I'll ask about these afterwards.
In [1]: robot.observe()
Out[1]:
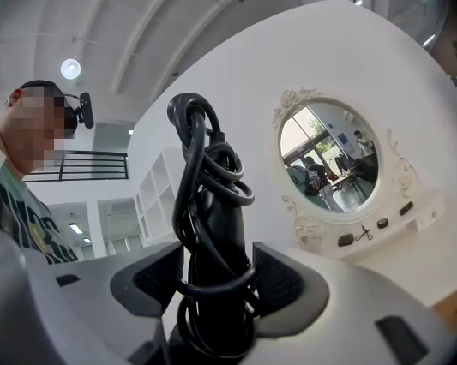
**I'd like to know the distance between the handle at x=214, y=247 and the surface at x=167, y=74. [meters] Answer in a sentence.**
distance from the handle at x=214, y=247 to the surface at x=167, y=74 is roughly 5.46m

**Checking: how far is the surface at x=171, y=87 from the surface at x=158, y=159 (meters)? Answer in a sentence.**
Measured point to point, the surface at x=171, y=87 and the surface at x=158, y=159 are 1.16m apart.

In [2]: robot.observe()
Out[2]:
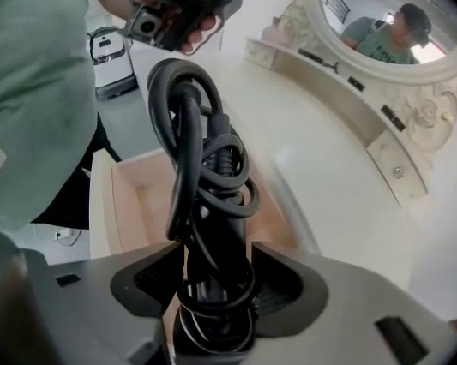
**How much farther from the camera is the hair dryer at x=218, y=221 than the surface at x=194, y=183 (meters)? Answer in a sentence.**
Compared with the surface at x=194, y=183, the hair dryer at x=218, y=221 is farther from the lens by 0.02m.

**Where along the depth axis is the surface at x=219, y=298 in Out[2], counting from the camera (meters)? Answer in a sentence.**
The estimated depth of the surface at x=219, y=298 in Out[2] from the camera is 0.08m.

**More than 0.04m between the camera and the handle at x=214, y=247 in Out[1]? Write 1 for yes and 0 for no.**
1

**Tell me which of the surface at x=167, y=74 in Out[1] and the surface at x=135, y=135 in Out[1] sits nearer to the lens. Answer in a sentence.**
Looking at the surface at x=167, y=74 in Out[1] and the surface at x=135, y=135 in Out[1], the camera sits closer to the surface at x=135, y=135 in Out[1].

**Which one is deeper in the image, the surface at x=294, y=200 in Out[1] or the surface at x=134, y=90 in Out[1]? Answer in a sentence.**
As for the surface at x=134, y=90 in Out[1] and the surface at x=294, y=200 in Out[1], the farther away is the surface at x=134, y=90 in Out[1].

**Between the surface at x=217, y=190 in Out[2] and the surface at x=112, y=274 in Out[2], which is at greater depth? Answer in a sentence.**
Seen from the camera, of the surface at x=217, y=190 in Out[2] and the surface at x=112, y=274 in Out[2] the further one is the surface at x=217, y=190 in Out[2].

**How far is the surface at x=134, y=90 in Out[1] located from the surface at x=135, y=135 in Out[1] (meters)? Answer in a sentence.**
A string stretched from the surface at x=134, y=90 in Out[1] to the surface at x=135, y=135 in Out[1] would measure 2.65m.

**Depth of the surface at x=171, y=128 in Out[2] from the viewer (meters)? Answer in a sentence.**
The camera is separated from the surface at x=171, y=128 in Out[2] by 0.06m.

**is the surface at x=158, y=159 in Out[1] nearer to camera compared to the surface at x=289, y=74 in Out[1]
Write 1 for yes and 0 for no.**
0

